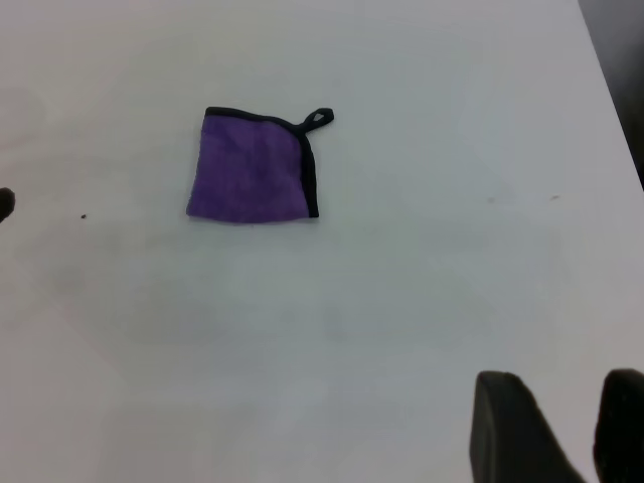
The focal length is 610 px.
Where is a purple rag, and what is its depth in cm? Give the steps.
Pixel: (254, 166)
Endpoints: (199, 153), (315, 171)
Span in pixels = sqrt((315 - 199)^2 + (171 - 153)^2) = 117 px
Real span ≈ 11.1 cm
Depth = focal length * real span / span in pixels = 610 * 11.1 / 117 = 57.9 cm
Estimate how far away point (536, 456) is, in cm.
9.2
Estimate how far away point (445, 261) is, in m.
0.54
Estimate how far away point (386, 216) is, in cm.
56.1
